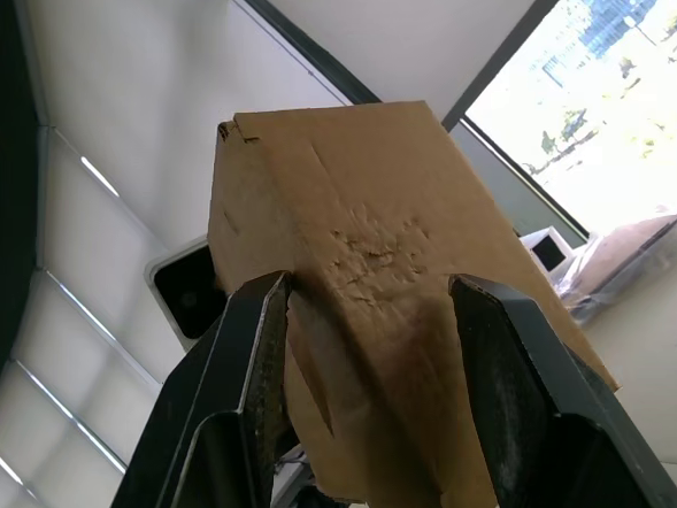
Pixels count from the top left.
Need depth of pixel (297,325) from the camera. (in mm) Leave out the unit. 111
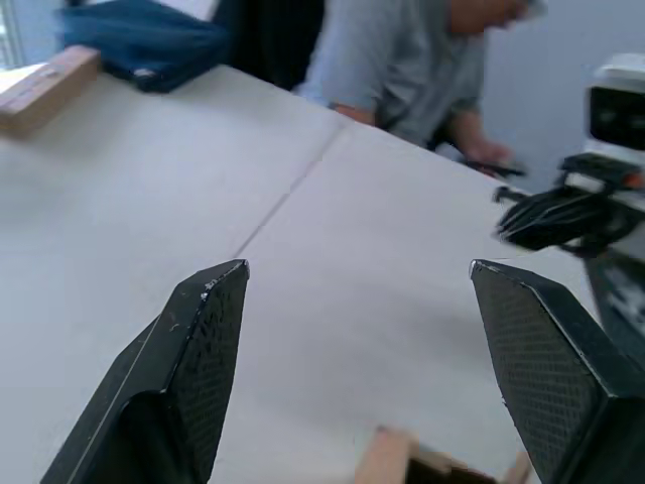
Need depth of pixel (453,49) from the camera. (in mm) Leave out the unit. 852
